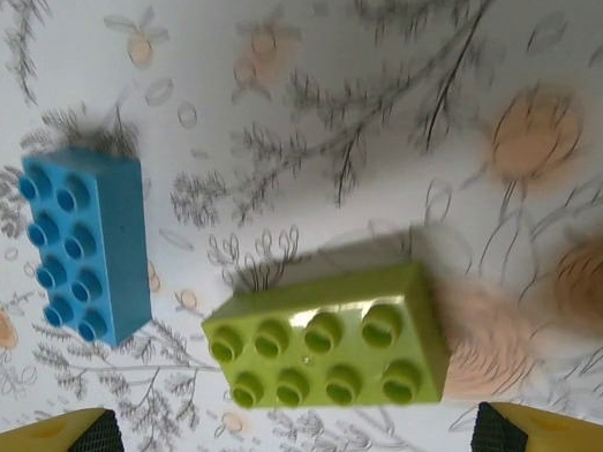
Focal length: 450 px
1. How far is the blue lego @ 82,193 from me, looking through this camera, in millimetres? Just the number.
132
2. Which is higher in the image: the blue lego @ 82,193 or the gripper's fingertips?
the blue lego @ 82,193
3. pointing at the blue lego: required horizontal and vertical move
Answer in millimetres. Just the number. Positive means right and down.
(-63, -32)
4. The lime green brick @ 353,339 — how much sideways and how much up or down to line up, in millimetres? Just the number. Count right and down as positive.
(15, -3)
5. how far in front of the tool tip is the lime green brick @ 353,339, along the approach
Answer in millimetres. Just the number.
25
